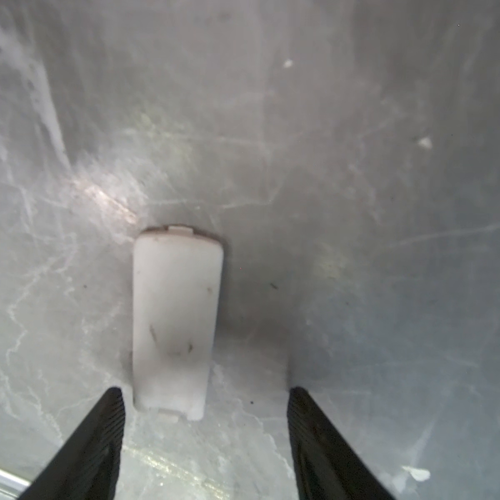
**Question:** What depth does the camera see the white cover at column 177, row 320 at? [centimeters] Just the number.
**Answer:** 8.3

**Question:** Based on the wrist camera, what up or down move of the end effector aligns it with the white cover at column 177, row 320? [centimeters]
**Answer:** up by 3.1

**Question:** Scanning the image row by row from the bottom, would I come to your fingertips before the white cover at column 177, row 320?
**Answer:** yes

